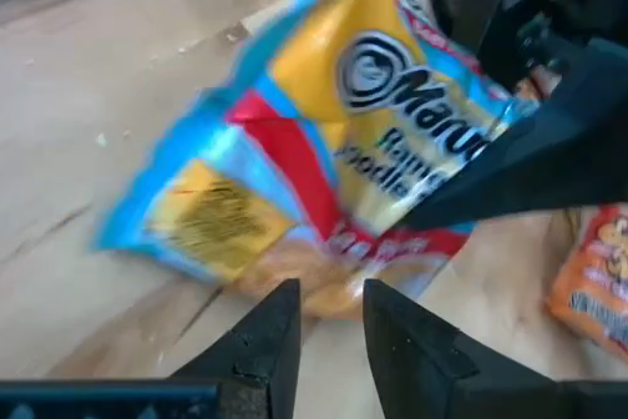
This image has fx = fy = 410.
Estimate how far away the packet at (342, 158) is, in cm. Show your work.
Real size ≈ 10.2 cm
Endpoints: (228, 286), (449, 40)
Size in pixels = √((449 - 228)² + (286 - 40)²) = 331 px
Distance = focal length · real size / size in pixels = 410 · 10.2 / 331 = 12.6 cm
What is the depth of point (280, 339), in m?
0.071
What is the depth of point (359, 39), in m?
0.106
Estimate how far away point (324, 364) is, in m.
0.181
